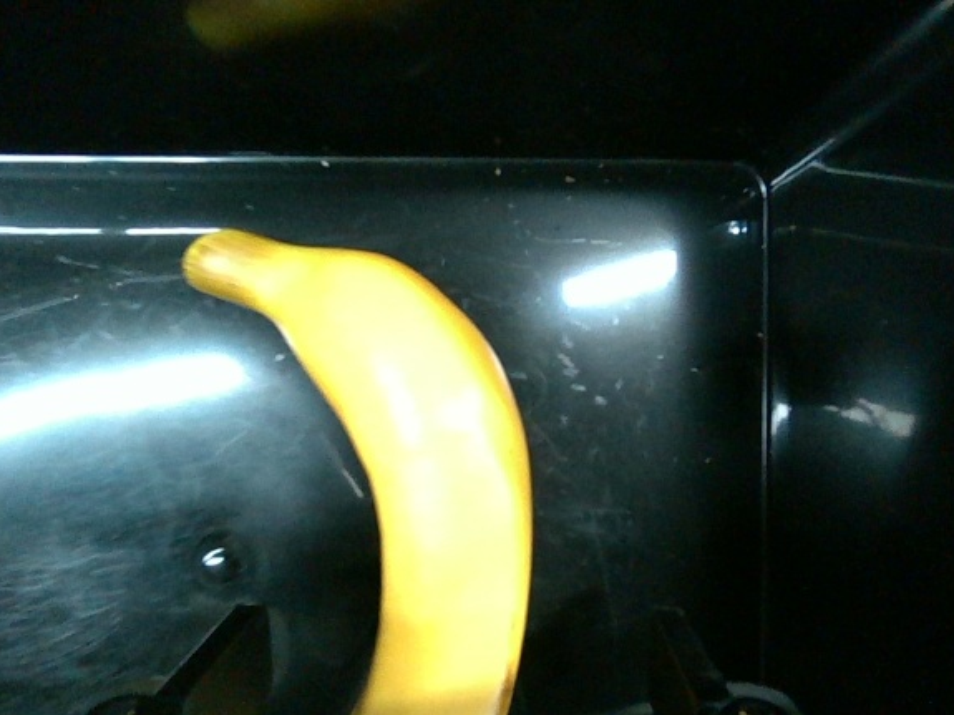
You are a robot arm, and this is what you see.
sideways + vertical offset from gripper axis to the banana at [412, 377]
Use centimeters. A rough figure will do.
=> Left 1cm, then up 7cm
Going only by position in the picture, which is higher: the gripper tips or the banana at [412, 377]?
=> The banana at [412, 377]
